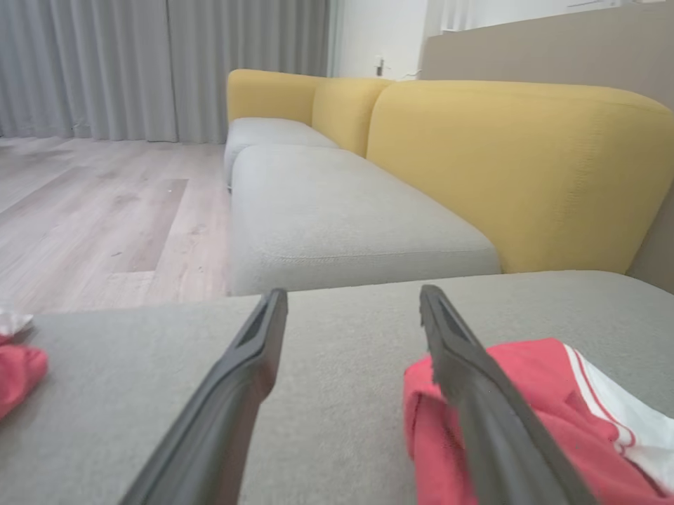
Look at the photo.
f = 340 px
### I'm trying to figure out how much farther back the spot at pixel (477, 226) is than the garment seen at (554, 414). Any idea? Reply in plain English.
Around 0.70 m, I think.

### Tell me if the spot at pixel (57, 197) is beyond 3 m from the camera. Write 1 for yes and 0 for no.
0

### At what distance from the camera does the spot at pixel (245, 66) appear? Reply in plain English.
Approximately 3.30 m.

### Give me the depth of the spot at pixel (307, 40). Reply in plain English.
The camera is 3.37 m from the spot at pixel (307, 40).

